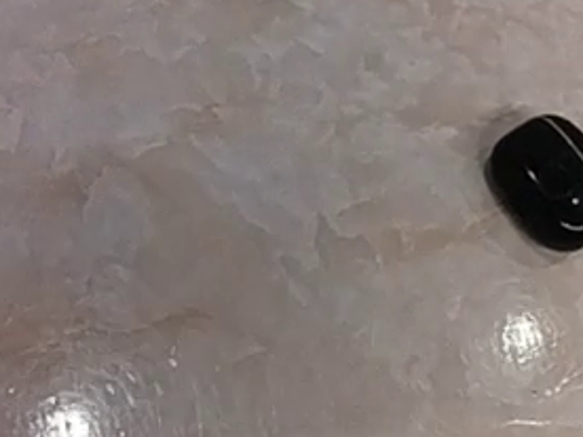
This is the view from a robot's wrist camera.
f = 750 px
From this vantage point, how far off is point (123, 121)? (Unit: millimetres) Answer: ~260 millimetres
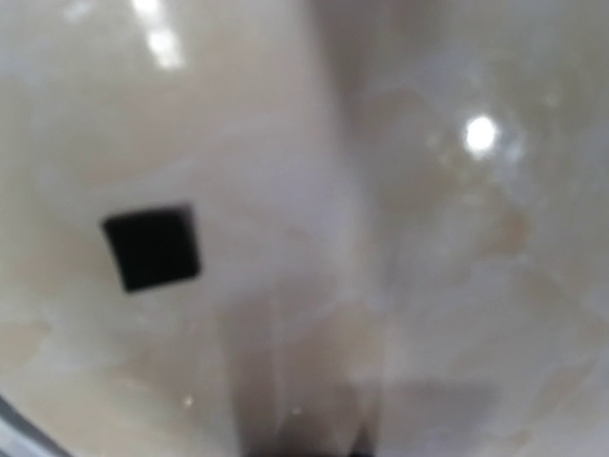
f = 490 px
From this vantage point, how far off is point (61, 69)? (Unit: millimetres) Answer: ~40 millimetres
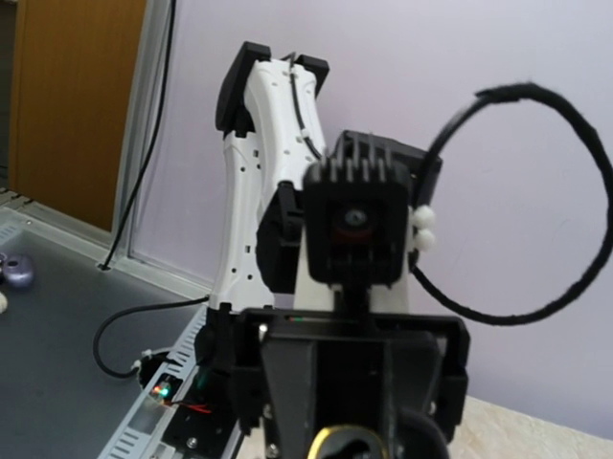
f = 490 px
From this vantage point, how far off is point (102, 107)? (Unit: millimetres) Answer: ~1319 millimetres
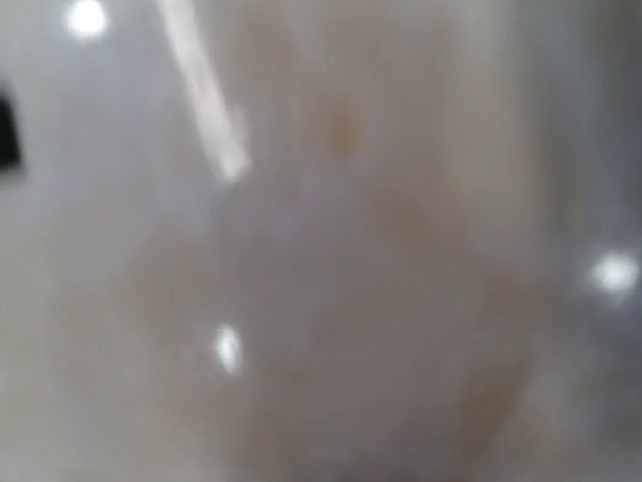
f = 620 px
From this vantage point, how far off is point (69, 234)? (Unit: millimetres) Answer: ~73 millimetres
